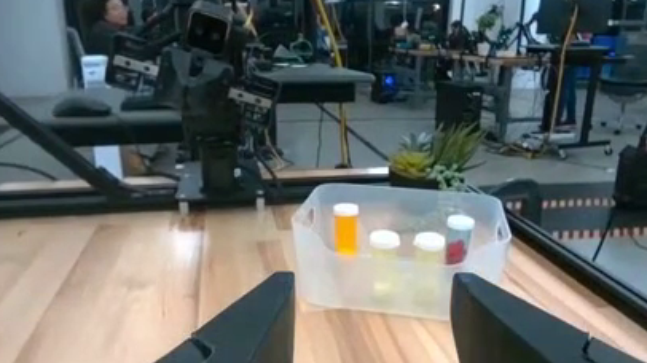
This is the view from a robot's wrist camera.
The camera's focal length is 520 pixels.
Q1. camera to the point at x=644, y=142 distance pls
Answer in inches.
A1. 124.5

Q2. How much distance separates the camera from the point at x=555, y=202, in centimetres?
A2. 336.5

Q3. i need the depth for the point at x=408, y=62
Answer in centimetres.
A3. 569.3

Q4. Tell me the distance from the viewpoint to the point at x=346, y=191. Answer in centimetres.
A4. 58.3

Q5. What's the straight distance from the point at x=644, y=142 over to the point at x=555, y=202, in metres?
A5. 0.629

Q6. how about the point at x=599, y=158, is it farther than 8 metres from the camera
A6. no

